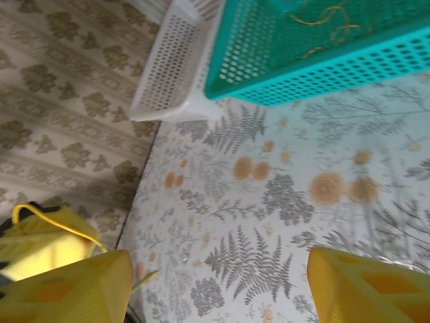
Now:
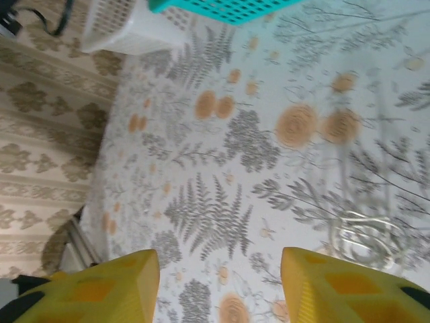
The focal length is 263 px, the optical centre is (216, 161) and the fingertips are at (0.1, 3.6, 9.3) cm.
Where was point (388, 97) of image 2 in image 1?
[398, 169]
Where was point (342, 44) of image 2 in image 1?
[358, 129]
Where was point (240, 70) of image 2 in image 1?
[273, 142]
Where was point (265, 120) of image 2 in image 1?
[299, 183]
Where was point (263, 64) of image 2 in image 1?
[294, 139]
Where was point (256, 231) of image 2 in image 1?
[298, 276]
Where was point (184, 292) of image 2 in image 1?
out of view
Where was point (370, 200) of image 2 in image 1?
[393, 248]
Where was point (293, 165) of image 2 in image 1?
[327, 220]
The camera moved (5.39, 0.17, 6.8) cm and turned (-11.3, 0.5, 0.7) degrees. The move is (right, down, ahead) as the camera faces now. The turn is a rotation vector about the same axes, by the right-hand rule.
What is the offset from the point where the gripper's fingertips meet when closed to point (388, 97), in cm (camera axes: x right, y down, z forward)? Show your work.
Match in image 1: (398, 169)
Lens distortion: small
With the camera's turn undone = (398, 169) rotated by (11.3, -0.5, -0.7) degrees = (397, 115)
Parallax in y = 115 − 97 = 18 px
Pixels from centre = 115 − 161 = -46 px
Depth = (focal length × move down − pixels from centre × move ahead) / parallax = (263 × 0.17 − (-46) × 6.8) / 18 = (44.71 − (-312.8)) / 18 = 357.51 / 18 = 19.9 cm
Right of the camera ≈ 13.2 cm
Down from the camera ≈ -4.9 cm
From the fingertips = (right, down, depth) − fingertips = (13.2, -4.9, 19.9) − (0.1, 3.6, 9.3) = (13.1, -8.5, 10.6) cm
Between the fingers? no
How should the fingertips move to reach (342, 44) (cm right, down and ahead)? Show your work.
Match in image 1: (358, 129)
Lens distortion: small
With the camera's turn undone = (358, 129) rotated by (11.3, -0.5, -0.7) degrees = (361, 73)
Parallax in y = 73 − 44 = 29 px
Pixels from centre = 73 − 161 = -88 px
Depth = (focal length × move down − pixels from centre × move ahead) / parallax = (263 × 0.17 − (-88) × 6.8) / 29 = (44.71 − (-598.4)) / 29 = 643.11 / 29 = 22.2 cm
Right of the camera ≈ 10.8 cm
Down from the camera ≈ -9.9 cm
From the fingertips = (right, down, depth) − fingertips = (10.8, -9.9, 22.2) − (0.1, 3.6, 9.3) = (10.7, -13.5, 12.9) cm
Between the fingers? no
